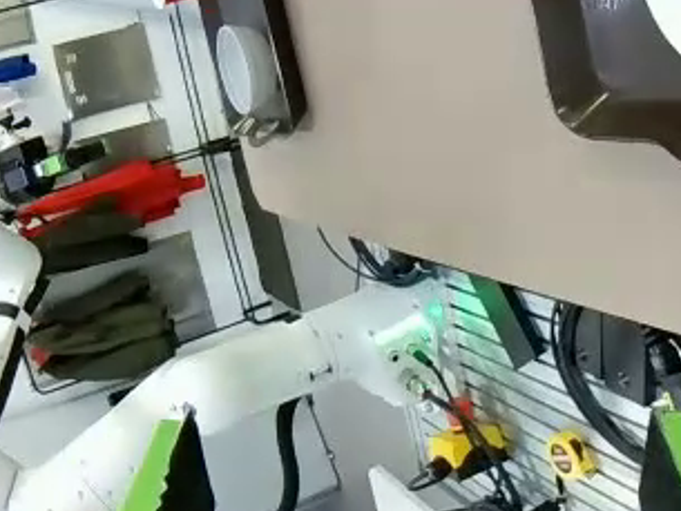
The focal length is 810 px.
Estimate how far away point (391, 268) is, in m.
1.145
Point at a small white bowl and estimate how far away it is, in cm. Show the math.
Pixel: (246, 52)
Edges: (238, 27), (255, 112)
Span in pixels = sqrt((255 - 238)^2 + (112 - 27)^2) = 87 px
Physical span ≈ 10.7 cm
Distance = focal length * physical span / span in pixels = 810 * 10.7 / 87 = 99.6 cm
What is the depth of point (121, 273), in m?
4.415
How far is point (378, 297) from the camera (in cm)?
118.5
